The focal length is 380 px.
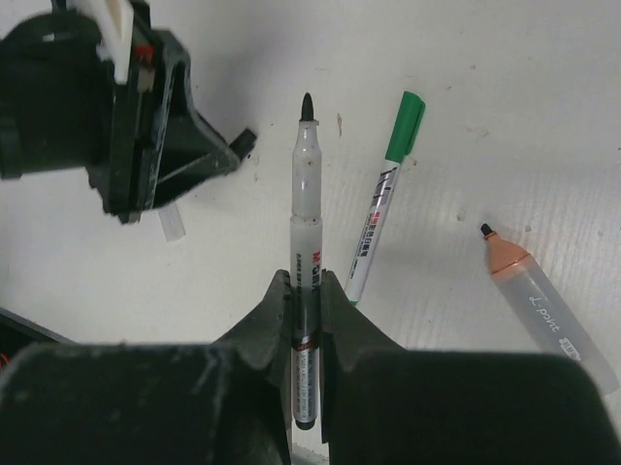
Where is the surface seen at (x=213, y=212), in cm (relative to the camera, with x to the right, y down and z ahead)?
(-7.7, -1.8, 29.7)

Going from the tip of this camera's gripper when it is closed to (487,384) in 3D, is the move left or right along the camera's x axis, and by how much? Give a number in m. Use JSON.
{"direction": "right", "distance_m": 0.017}

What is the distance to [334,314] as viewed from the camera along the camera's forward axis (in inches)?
3.86

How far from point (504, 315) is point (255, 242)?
171 mm

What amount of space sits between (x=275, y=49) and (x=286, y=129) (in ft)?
0.19

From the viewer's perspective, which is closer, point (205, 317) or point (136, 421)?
point (136, 421)

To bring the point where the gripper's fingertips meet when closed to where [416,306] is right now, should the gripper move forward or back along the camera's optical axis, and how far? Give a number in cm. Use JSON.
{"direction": "forward", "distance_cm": 8.7}

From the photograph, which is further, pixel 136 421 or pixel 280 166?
pixel 280 166

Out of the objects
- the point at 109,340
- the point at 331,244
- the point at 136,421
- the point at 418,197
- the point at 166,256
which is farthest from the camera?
the point at 109,340

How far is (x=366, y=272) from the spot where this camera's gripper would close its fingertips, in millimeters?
102

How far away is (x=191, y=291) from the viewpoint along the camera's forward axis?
310 millimetres

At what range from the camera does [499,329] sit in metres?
0.22

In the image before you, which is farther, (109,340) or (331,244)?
(109,340)

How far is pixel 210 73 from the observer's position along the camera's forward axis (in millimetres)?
293

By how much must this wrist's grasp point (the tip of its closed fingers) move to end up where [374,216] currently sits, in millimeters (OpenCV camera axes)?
(40, -29, 86)

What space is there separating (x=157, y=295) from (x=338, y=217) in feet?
0.58

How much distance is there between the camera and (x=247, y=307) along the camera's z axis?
0.944 feet

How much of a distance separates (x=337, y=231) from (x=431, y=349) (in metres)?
0.10

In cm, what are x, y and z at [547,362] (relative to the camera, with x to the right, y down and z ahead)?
(2.1, 1.2, 3.4)

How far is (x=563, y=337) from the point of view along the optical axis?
194 millimetres

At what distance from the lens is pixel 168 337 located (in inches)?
12.70

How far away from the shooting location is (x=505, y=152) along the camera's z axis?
0.700 ft

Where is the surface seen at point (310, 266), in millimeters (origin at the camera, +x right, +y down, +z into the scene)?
(0, 10, 118)

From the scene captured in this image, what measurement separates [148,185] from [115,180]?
0.071ft

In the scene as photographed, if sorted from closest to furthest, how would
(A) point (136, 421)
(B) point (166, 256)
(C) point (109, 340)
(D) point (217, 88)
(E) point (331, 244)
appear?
(A) point (136, 421) → (E) point (331, 244) → (D) point (217, 88) → (B) point (166, 256) → (C) point (109, 340)

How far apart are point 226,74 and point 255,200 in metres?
0.10

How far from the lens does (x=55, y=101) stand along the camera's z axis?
157mm
